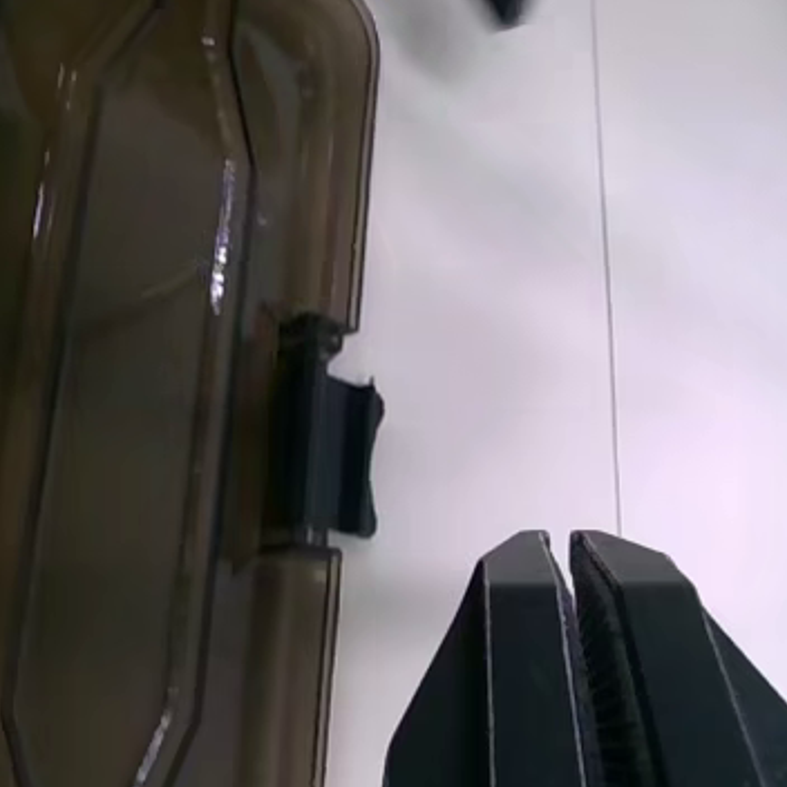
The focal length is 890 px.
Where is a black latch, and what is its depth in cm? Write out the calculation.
Position in the image: (325, 416)
Opposite edges: (321, 541), (333, 322)
Span in the image = √((333 - 321)² + (541 - 322)²) = 219 px
True span ≈ 4.8 cm
Depth = focal length · true span / span in the image = 890 · 4.8 / 219 = 19.5 cm
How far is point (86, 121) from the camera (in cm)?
16.1
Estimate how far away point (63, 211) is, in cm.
15.6
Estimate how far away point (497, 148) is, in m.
0.27
